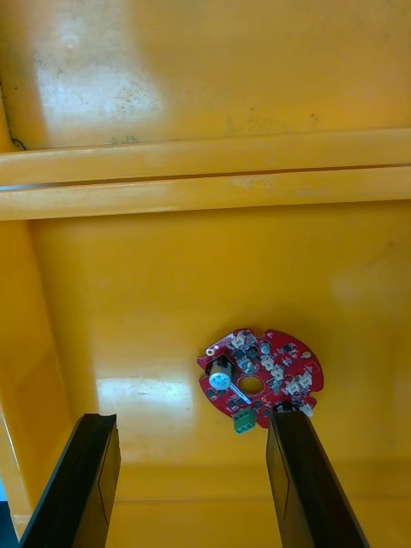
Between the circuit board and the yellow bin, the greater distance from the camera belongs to the circuit board.
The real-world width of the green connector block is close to 19 millimeters.
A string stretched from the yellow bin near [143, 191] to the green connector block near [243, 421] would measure 195 millimeters.
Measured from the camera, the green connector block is 260 millimeters away.
